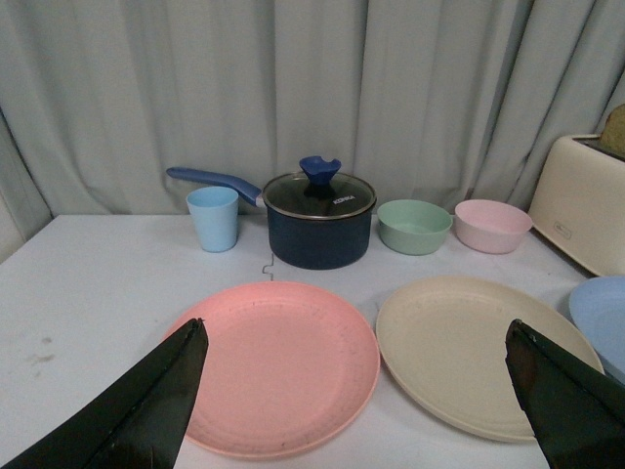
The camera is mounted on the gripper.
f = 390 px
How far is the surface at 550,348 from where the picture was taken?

around 0.086 meters

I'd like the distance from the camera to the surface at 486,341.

around 0.438 meters

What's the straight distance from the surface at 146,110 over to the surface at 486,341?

around 0.553 meters

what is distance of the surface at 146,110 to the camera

around 0.572 meters

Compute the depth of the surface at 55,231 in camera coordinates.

around 0.650 meters

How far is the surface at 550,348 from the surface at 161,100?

around 0.606 meters

